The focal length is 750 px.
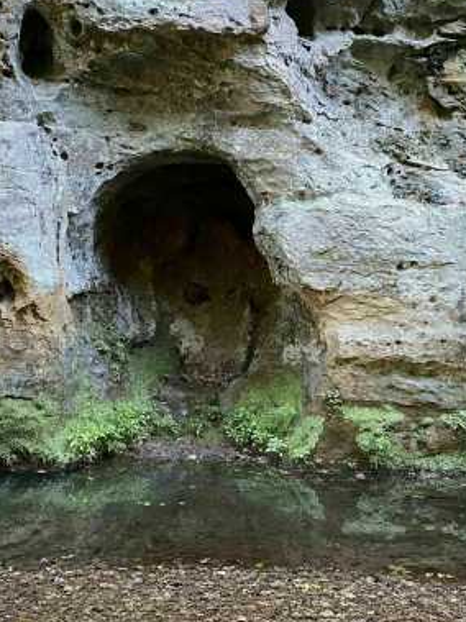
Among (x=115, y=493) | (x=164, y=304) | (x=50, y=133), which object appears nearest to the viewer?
(x=115, y=493)

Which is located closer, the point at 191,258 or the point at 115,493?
the point at 115,493

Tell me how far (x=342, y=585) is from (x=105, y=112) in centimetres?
686

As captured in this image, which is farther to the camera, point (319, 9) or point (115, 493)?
point (319, 9)

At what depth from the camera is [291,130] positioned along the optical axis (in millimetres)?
9657

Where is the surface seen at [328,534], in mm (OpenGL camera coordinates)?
(812, -1897, -6709)

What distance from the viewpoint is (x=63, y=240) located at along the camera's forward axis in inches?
366

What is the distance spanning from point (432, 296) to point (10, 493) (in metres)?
5.16

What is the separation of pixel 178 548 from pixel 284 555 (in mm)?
865

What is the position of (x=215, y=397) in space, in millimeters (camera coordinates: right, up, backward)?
(-258, -1235, -10953)

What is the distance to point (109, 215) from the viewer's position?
1081 centimetres

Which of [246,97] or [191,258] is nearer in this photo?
[246,97]

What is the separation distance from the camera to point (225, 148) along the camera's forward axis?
979 centimetres

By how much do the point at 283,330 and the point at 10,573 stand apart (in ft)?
18.6

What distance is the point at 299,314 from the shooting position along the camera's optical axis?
983cm

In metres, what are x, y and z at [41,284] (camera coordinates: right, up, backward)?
(-2.23, 0.31, -8.61)

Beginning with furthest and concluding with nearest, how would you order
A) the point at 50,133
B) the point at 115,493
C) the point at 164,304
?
1. the point at 164,304
2. the point at 50,133
3. the point at 115,493

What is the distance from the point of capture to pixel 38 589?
17.3 ft

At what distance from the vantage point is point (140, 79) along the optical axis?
9.76m

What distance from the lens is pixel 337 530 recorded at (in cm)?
680

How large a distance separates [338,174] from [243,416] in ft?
11.1

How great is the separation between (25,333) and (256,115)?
408cm

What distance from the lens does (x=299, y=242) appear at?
363 inches
